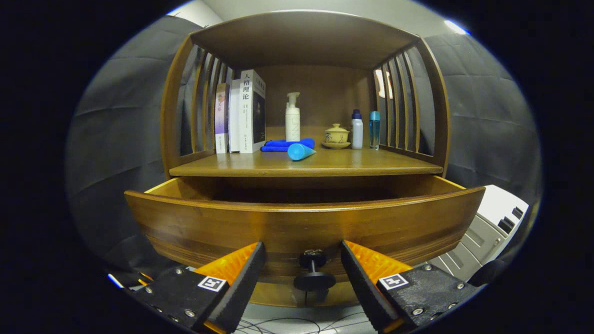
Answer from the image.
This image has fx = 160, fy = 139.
The spot at pixel x=215, y=68 or the spot at pixel x=422, y=257: which one is nearer the camera?
Answer:
the spot at pixel x=422, y=257
How much distance separates the camera from the spot at pixel x=399, y=252?
Answer:
roughly 0.138 metres
distance from camera to the spot at pixel x=173, y=111?
Answer:
roughly 0.233 metres
